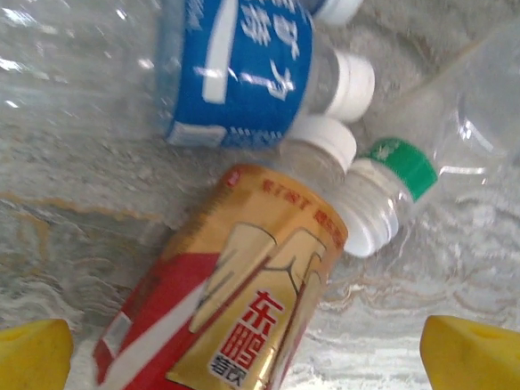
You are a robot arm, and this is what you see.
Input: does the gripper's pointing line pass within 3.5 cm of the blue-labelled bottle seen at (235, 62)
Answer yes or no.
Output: no
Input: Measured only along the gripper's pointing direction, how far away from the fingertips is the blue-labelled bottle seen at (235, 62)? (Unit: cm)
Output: About 5.4 cm, forward only.
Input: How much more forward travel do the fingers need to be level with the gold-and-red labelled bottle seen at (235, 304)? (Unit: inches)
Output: 0.6 in more.
